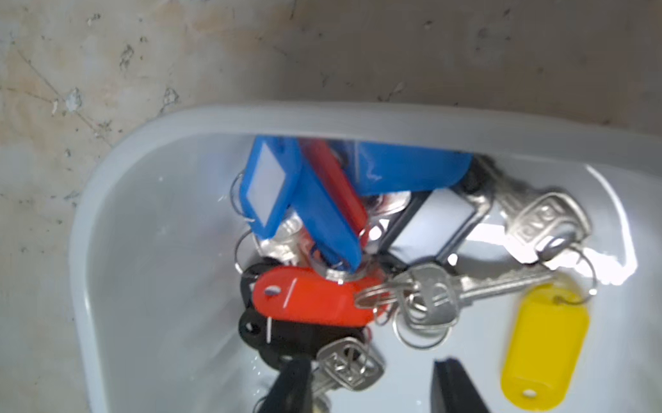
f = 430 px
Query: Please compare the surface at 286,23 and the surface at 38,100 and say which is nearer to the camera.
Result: surface at 286,23
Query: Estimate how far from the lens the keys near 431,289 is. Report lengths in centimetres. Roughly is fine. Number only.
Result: 15
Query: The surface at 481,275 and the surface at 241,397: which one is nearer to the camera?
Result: surface at 481,275
